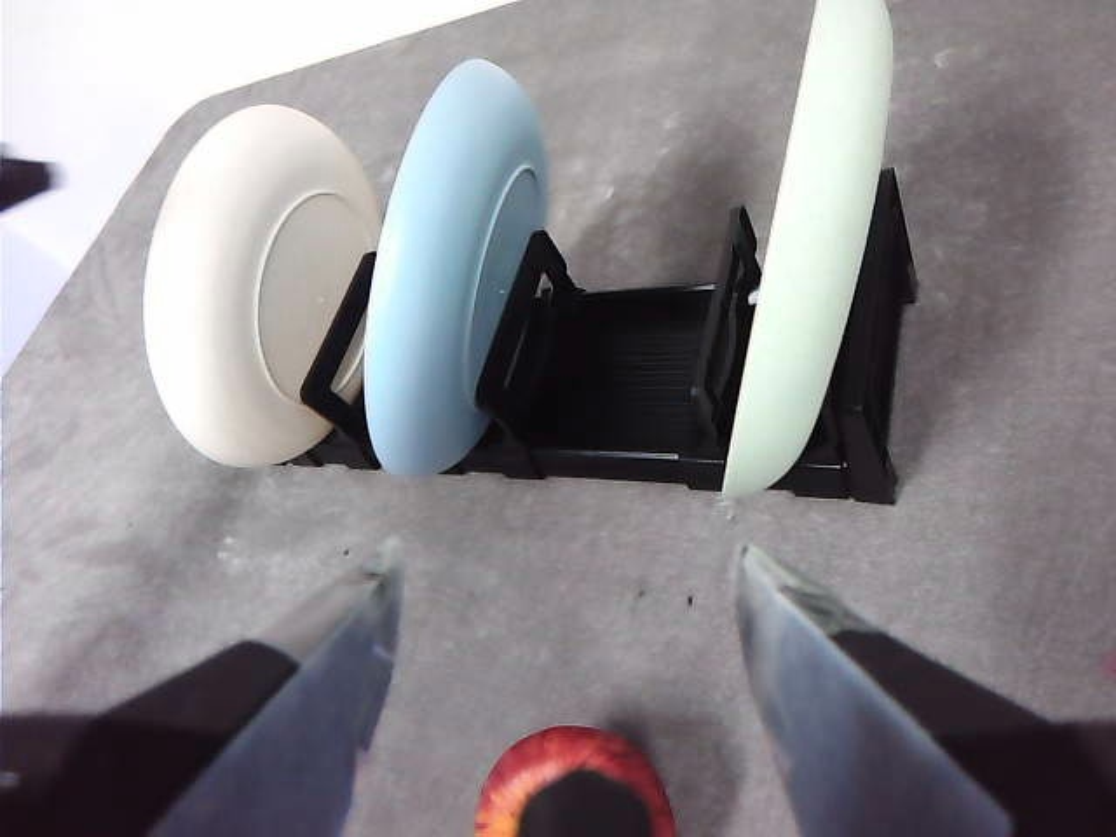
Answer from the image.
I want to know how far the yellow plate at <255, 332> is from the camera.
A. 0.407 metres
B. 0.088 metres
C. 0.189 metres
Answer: A
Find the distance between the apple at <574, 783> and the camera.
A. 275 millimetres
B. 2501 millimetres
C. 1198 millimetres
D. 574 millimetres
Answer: A
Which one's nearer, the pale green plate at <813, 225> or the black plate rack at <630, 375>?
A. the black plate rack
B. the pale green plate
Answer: B
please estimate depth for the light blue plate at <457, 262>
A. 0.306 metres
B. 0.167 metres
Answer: A
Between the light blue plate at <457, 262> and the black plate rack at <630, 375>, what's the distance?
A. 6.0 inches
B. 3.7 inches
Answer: A
